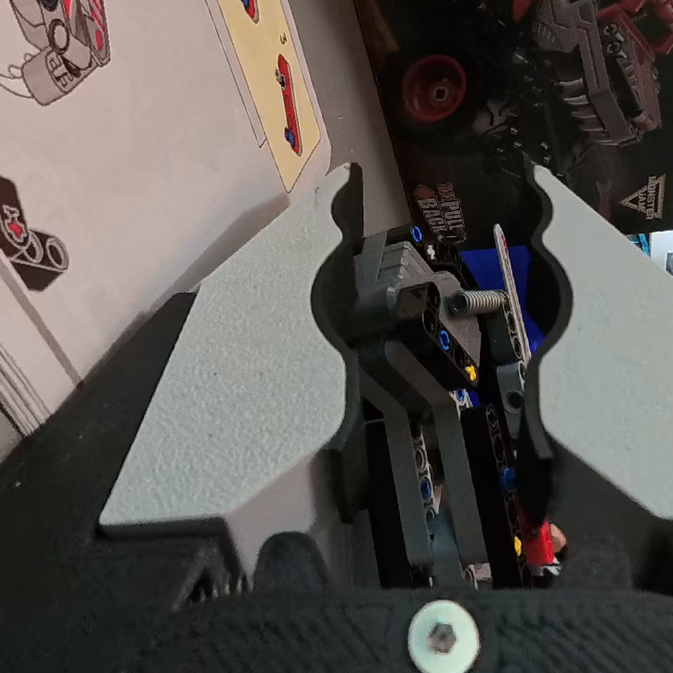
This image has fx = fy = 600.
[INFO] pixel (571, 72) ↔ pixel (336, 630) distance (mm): 239
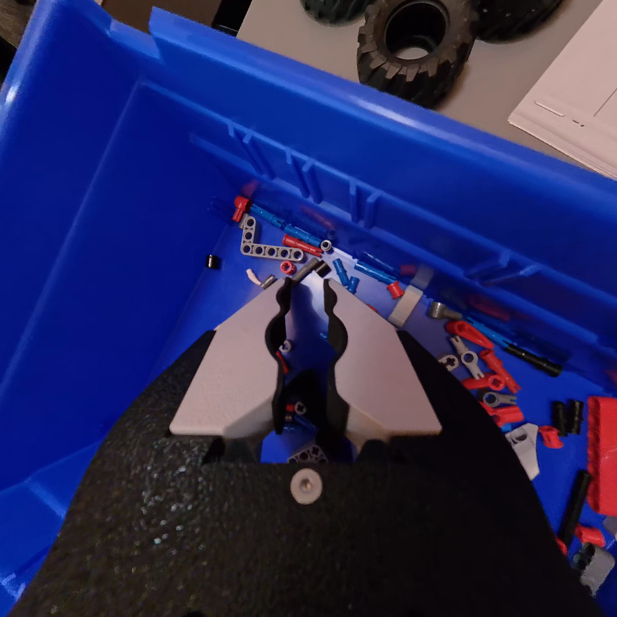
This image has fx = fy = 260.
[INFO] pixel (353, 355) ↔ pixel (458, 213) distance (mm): 50
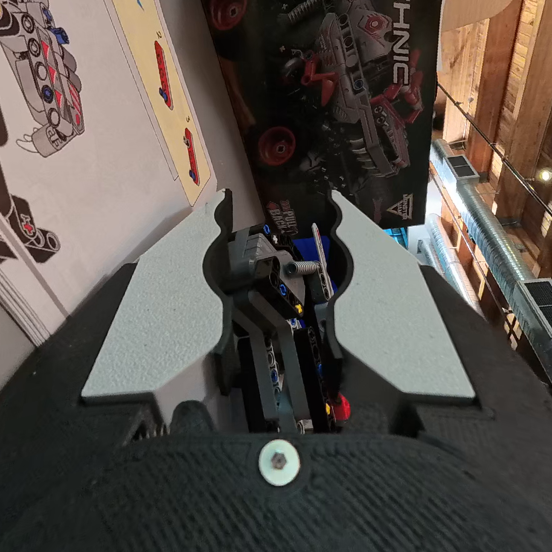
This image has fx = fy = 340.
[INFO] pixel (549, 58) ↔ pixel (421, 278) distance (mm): 5125
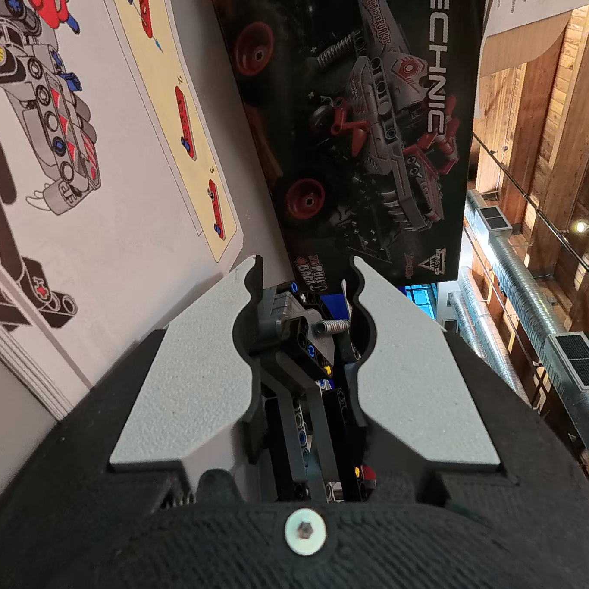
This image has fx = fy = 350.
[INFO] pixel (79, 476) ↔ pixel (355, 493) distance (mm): 120
